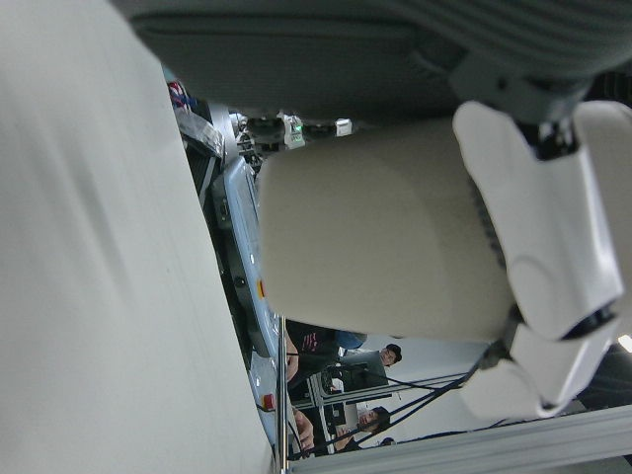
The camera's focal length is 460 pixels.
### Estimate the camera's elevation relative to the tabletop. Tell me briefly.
The camera is at 13.8 cm.

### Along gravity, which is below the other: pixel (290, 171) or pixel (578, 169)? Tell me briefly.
It's pixel (290, 171).

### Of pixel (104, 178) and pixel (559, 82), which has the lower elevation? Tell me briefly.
Pixel (104, 178) is lower.

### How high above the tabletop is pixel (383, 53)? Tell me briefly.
It's 15.1 cm up.

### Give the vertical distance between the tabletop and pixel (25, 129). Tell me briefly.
Its height is 0.0 cm.

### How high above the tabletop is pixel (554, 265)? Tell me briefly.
It's 17.3 cm up.

